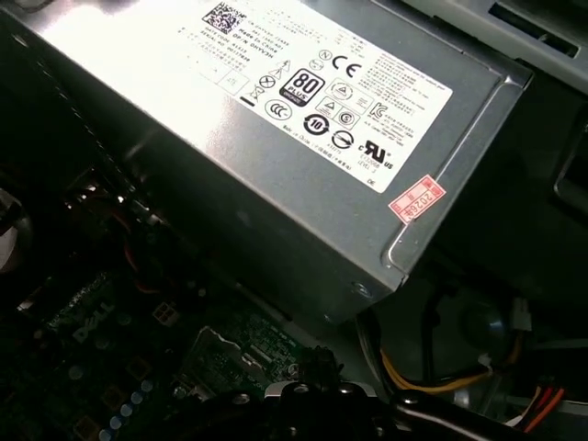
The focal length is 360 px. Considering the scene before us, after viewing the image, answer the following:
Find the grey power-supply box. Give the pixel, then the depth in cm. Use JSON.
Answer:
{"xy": [303, 156], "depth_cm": 9.4}

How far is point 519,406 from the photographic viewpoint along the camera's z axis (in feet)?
0.672

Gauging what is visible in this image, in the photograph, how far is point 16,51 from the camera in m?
0.127

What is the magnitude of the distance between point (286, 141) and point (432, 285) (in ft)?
0.603

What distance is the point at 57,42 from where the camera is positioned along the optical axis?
0.337ft

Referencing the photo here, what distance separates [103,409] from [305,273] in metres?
0.149

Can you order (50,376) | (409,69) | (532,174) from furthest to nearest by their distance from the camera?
(50,376) > (532,174) > (409,69)

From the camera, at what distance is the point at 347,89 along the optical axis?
0.337 feet

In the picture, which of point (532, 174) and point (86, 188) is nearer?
point (532, 174)

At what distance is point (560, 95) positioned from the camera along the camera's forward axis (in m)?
0.116

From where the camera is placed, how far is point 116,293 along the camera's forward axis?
21.6 cm

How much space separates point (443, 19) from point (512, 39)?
0.067 ft

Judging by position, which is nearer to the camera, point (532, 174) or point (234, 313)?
point (532, 174)

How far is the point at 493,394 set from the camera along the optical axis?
0.216m

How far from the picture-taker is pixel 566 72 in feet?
0.330

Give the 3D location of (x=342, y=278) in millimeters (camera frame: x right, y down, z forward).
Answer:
(13, 15, 100)

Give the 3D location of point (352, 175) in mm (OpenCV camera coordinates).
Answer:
(15, -13, 93)

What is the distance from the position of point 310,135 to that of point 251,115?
1.7cm
